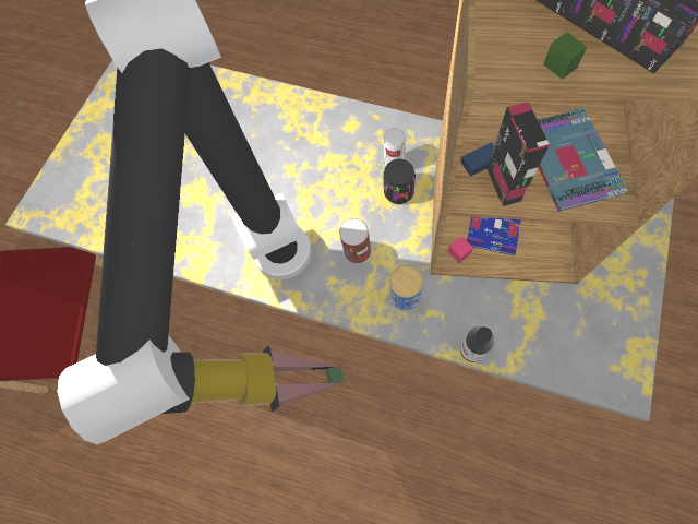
How far apart are the box at pixel (x=516, y=153) and the block at pixel (x=564, y=55) in real space, point to point? No need to be exact. -> Roughly 8 inches
What distance is the bottle at pixel (x=477, y=344) from the camera at? No need to be exact. -> Roughly 37 inches
The spot at (x=637, y=423) from the bottle at pixel (x=477, y=344), distance? No need to be exact. -> Roughly 48 inches
what depth is the block at pixel (x=564, y=55) at
No need to be exact. -> Roughly 20 inches
